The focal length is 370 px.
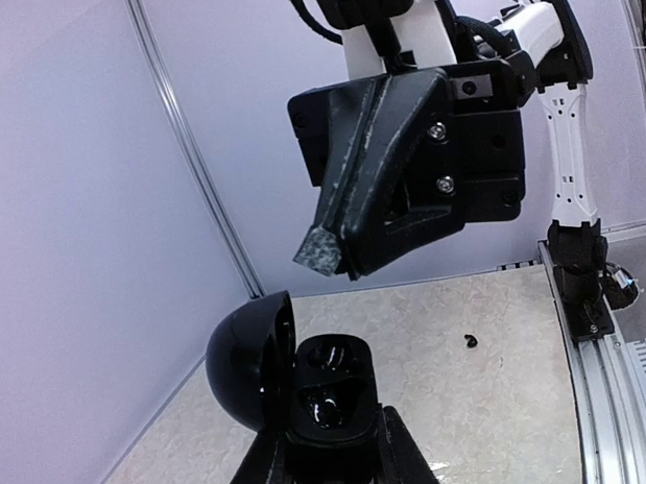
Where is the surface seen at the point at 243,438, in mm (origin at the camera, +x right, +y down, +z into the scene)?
(-124, 307, 512)

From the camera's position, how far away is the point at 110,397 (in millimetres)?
579

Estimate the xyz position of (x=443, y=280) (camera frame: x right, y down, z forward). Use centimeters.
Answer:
(24.3, 7.7, 72.0)

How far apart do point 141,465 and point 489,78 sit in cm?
70.0

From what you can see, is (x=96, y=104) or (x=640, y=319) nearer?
(x=640, y=319)

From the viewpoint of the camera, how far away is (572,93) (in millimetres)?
361

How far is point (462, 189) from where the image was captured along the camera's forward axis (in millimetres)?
143

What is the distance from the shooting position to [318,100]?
0.497ft

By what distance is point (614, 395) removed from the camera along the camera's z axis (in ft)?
1.059

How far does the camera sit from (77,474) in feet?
1.530

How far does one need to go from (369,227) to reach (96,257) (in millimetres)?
691

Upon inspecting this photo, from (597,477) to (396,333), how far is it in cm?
41.7

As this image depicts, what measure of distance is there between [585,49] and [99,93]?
873 mm

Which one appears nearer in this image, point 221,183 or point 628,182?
point 628,182

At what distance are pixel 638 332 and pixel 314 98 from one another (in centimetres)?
53.9

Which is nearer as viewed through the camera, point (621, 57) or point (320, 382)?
point (320, 382)

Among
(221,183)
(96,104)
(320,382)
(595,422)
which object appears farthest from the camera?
(221,183)

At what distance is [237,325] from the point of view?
7.9cm

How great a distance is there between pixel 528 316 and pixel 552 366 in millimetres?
121

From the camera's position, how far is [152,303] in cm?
72.4

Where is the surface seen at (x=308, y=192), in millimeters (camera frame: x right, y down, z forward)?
(-33, -112, 834)

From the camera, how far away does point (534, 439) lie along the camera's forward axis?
33.6 centimetres

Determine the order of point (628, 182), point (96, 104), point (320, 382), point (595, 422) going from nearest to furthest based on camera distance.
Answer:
1. point (320, 382)
2. point (595, 422)
3. point (628, 182)
4. point (96, 104)
